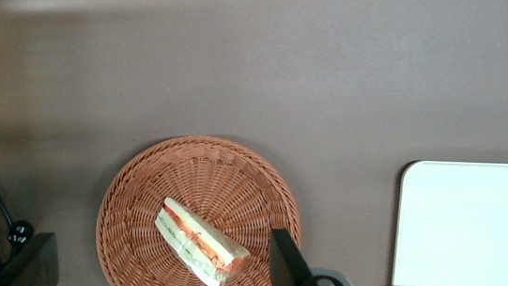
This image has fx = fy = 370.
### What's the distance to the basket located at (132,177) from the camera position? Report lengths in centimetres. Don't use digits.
Fifty-two centimetres.

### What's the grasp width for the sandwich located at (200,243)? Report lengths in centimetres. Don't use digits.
Six centimetres.

